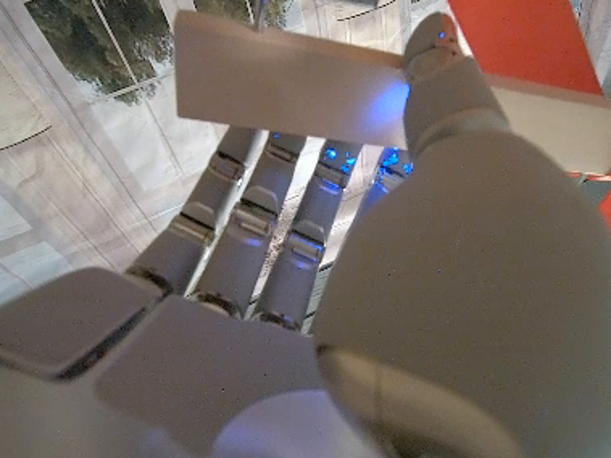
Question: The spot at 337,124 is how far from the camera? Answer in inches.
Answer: ~5.1 inches

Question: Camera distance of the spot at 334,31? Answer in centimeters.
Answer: ~58.7 centimeters

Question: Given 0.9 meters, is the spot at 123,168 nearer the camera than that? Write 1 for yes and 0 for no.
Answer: 1

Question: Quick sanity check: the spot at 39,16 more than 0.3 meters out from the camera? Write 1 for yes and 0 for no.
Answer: 1

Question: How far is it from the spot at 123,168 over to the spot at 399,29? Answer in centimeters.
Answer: ~51.8 centimeters

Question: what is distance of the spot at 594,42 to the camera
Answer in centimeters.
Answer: ~78.9 centimeters

